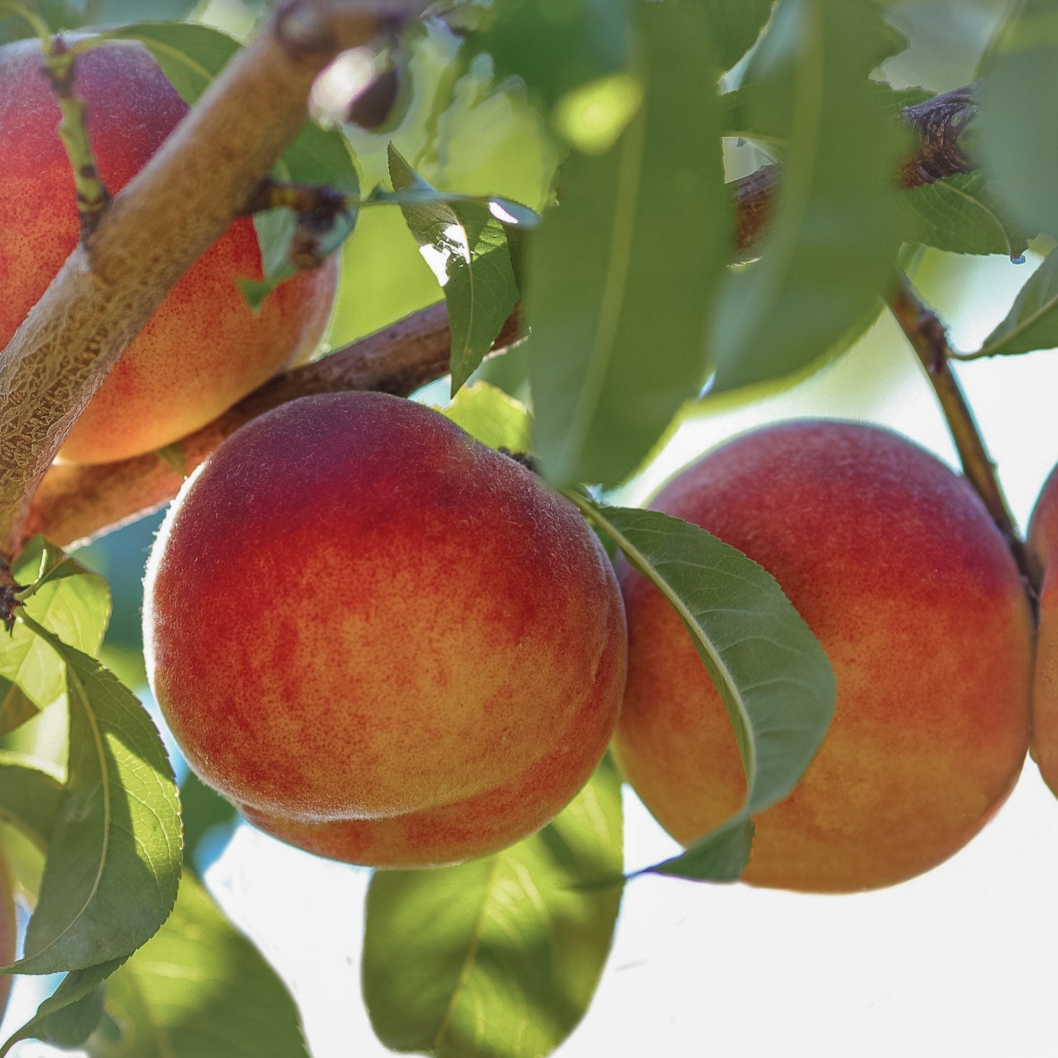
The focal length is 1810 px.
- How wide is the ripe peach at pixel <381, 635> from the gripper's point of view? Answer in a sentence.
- The ripe peach at pixel <381, 635> has a width of 74 mm.
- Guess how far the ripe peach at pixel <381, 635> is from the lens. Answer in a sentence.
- The distance between the lens and the ripe peach at pixel <381, 635> is 261 mm.
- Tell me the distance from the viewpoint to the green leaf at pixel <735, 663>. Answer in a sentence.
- From where the picture was taken, the green leaf at pixel <735, 663> is about 271 mm away.
